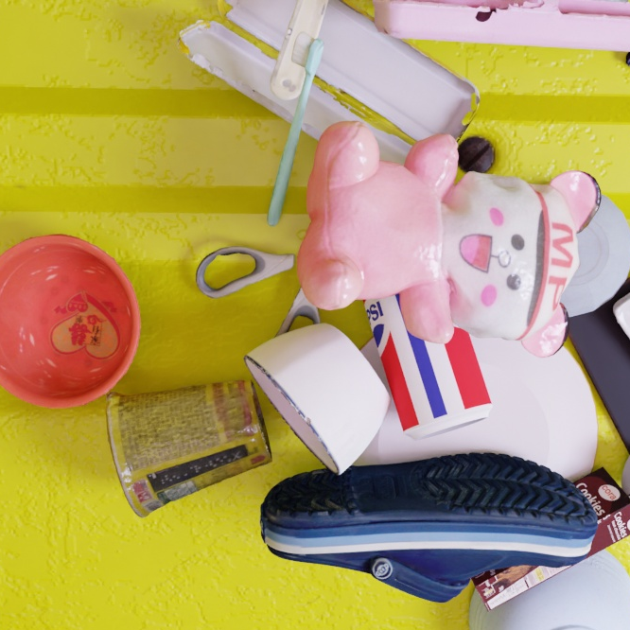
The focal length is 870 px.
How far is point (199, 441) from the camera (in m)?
0.625
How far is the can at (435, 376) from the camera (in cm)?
66.0
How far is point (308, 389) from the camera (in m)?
0.625
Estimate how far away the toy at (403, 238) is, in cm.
60.0
